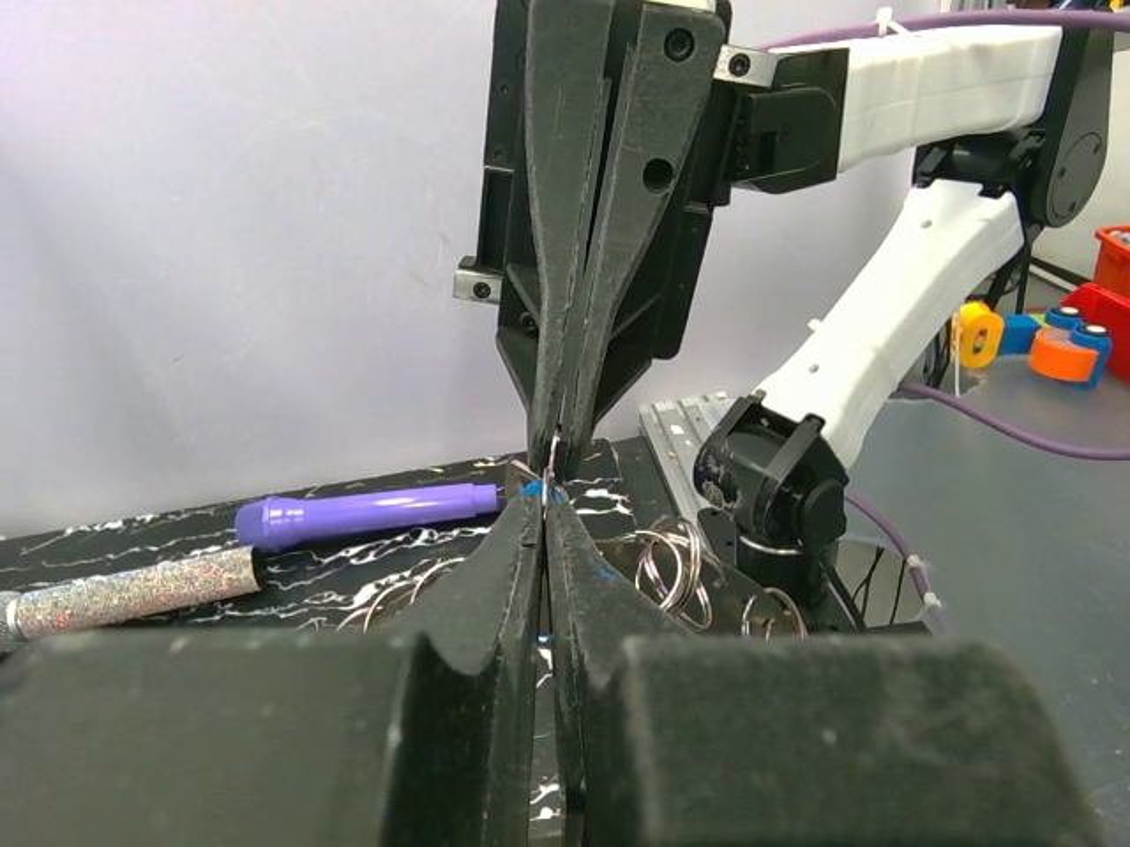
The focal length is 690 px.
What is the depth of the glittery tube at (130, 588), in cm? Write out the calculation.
Actual size ≈ 3.6 cm
Opposite edges: (128, 573), (136, 616)
Apparent size = √((136 - 128)² + (616 - 573)²) = 44 px
Distance = focal length × actual size / apparent size = 690 × 3.6 / 44 = 56.5 cm
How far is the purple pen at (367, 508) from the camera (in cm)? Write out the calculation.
Actual size ≈ 23.2 cm
Opposite edges: (237, 530), (497, 487)
Apparent size = √((497 - 237)² + (530 - 487)²) = 264 px
Distance = focal length × actual size / apparent size = 690 × 23.2 / 264 = 60.6 cm
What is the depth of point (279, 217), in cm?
59.8
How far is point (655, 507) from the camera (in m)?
0.626
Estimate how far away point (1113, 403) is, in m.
0.654
